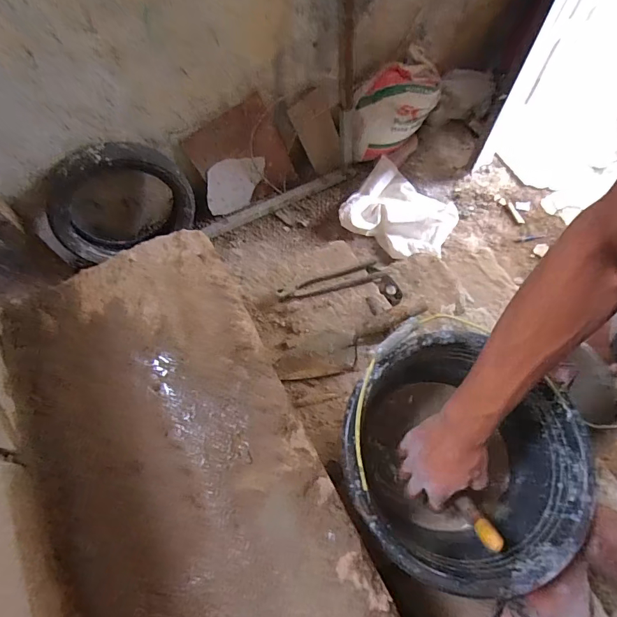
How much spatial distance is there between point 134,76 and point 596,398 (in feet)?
4.831

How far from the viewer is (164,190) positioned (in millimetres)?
1568

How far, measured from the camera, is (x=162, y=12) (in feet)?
3.789

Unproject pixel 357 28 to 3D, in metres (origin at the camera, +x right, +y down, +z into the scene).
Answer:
(0.182, -1.044, 1.543)

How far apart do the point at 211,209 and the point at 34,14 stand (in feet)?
2.632

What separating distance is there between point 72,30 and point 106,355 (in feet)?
3.411

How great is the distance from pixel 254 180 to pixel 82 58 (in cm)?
71.5

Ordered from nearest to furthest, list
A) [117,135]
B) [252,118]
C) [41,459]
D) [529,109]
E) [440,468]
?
[41,459], [440,468], [117,135], [252,118], [529,109]

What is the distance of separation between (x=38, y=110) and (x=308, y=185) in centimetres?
98.0

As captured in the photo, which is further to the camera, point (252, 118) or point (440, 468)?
point (252, 118)

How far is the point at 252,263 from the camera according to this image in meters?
1.713

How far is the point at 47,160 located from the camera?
4.285 ft

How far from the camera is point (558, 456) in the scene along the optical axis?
53.5 cm

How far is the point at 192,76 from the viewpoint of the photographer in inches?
52.98

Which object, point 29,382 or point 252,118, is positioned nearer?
point 29,382

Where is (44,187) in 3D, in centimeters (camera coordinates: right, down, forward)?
(-87.5, -40.0, 137.1)

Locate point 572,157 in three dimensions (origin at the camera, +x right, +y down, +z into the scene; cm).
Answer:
(115.4, -66.3, 181.3)

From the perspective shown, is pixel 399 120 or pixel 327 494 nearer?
pixel 327 494

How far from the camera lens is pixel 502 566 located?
0.483 m

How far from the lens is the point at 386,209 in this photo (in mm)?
1710

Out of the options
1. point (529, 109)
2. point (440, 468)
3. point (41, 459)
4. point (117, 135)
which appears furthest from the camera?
point (529, 109)

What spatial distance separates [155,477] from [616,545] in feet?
1.697

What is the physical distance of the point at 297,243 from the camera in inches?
69.12
